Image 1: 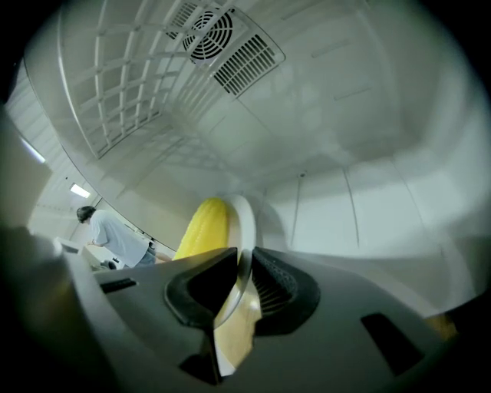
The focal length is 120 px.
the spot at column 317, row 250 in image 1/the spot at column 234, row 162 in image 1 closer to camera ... spot at column 317, row 250 in image 1
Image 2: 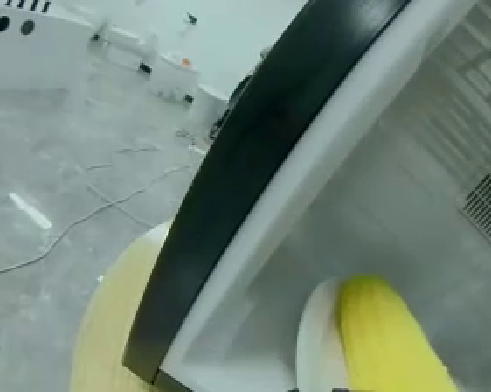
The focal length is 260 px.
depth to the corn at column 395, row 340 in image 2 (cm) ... 10.8
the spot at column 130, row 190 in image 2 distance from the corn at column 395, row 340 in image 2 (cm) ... 191.2
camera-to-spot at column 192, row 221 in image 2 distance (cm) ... 9.2
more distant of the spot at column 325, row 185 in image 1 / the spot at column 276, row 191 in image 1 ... spot at column 276, row 191 in image 1
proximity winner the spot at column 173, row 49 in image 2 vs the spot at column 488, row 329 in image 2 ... spot at column 488, row 329 in image 2
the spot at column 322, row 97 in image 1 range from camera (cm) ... 10.7
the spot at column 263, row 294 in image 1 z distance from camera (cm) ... 8.5
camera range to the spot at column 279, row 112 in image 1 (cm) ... 14.7
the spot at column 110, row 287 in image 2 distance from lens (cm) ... 20.4
